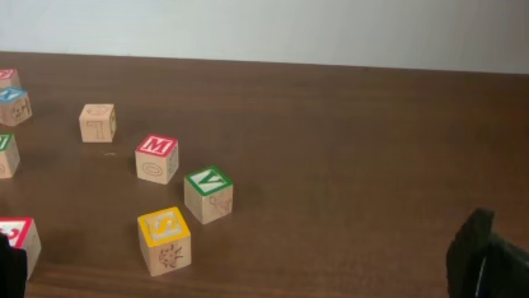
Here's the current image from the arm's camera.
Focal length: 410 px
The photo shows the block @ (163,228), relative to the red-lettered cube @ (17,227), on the right.
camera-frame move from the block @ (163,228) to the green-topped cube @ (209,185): 3.1 centimeters to the right, 2.2 centimeters up and 4.2 centimeters forward
